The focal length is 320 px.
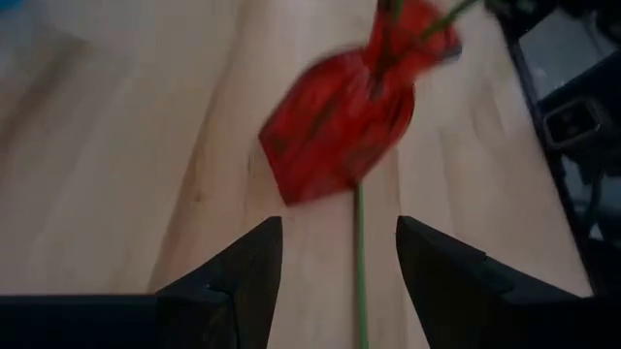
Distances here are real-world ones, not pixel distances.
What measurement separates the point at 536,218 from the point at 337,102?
241 millimetres

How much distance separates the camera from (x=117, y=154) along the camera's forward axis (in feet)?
0.507

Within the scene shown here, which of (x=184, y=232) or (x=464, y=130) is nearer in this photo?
(x=184, y=232)

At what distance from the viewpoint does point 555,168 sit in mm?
316

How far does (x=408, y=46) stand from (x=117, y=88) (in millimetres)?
152

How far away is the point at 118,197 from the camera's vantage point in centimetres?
14.6

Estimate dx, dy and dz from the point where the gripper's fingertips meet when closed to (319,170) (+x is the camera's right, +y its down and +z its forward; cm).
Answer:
(-0.7, -2.3, 4.8)

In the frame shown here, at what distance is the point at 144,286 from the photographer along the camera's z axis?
0.444 feet

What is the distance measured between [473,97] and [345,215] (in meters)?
0.217

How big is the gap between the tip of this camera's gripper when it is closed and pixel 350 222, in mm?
85

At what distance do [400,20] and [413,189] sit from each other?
142mm

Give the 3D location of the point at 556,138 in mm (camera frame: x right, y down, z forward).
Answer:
(251, -41, 320)

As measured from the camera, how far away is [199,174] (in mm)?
167

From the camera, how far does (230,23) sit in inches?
8.86

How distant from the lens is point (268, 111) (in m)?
0.204

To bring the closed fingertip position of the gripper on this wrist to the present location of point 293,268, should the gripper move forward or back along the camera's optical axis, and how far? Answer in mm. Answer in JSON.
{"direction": "forward", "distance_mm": 57}

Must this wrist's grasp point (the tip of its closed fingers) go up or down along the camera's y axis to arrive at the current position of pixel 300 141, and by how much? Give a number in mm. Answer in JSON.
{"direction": "up", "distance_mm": 37}

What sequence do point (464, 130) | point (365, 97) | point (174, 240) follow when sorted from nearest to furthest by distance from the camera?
point (365, 97), point (174, 240), point (464, 130)

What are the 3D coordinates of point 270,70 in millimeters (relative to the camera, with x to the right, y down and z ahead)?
(-30, -76, 221)

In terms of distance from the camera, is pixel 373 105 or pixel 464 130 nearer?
pixel 373 105

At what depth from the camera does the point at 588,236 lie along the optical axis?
0.284 m

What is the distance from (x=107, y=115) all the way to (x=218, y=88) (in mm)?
64

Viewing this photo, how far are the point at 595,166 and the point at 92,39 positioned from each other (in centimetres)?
41.8

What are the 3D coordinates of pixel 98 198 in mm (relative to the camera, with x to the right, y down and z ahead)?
(-98, 9, 143)

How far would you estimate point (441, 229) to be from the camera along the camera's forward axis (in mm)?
221

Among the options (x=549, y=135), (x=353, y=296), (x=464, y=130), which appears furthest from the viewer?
(x=549, y=135)

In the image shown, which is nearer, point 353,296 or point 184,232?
point 184,232
